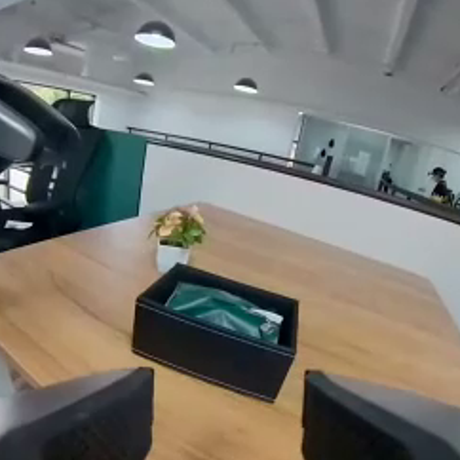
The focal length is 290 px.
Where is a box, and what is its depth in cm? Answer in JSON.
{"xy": [192, 346], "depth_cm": 34.7}
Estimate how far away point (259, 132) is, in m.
6.42
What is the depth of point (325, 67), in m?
5.60
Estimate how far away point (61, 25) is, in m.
4.59
